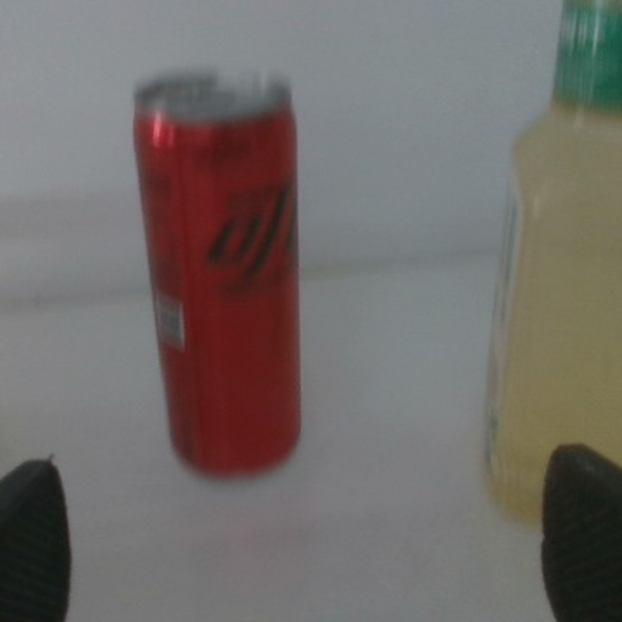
Euclidean distance to the upright red can from fingertips:
6.3 inches
